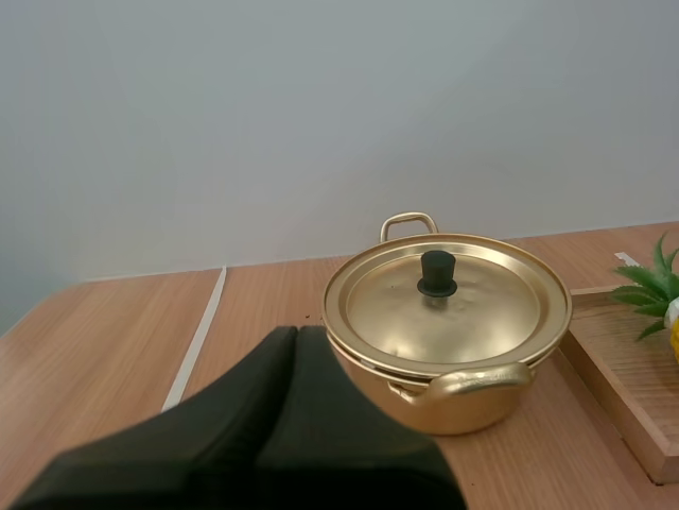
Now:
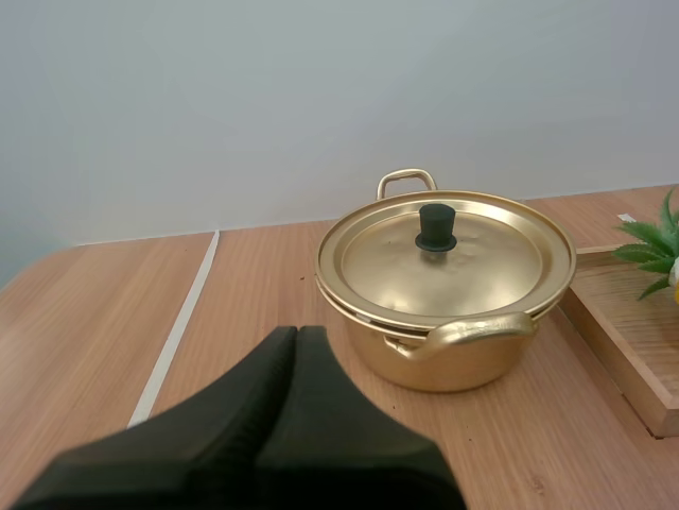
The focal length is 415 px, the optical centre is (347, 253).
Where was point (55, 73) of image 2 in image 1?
[75, 121]
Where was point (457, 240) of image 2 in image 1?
[458, 285]
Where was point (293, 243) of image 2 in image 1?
[298, 281]
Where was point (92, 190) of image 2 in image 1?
[105, 229]
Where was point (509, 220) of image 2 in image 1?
[508, 264]
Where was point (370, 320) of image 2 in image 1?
[374, 366]
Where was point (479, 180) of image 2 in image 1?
[478, 218]
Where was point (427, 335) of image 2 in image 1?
[429, 382]
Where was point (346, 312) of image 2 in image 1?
[351, 358]
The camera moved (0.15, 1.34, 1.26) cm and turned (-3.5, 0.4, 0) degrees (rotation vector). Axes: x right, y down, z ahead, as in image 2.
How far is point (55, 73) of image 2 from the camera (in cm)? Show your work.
In image 1: (75, 121)
Lens distortion: small
Corrected for the turn = (75, 121) rotated by (3.5, -0.4, 0) degrees = (65, 92)
Parallax in y = 92 − 73 = 19 px
Pixels from centre = 92 − 253 = -161 px
Depth = (focal length × move down − pixels from centre × move ahead) ÷ parallax = (415 × 1.34 − (-161) × 1.26) ÷ 19 = (556.1 − (-202.86)) ÷ 19 = 758.96 ÷ 19 = 39.9 cm
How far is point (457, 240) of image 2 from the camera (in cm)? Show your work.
In image 1: (458, 285)
Lens distortion: small
Corrected for the turn = (458, 285) rotated by (3.5, -0.4, 0) degrees = (455, 260)
Parallax in y = 260 − 240 = 20 px
Pixels from centre = 260 − 253 = 7 px
Depth = (focal length × move down − pixels from centre × move ahead) ÷ parallax = (415 × 1.34 − 7 × 1.26) ÷ 20 = (556.1 − 8.82) ÷ 20 = 547.28 ÷ 20 = 27.4 cm
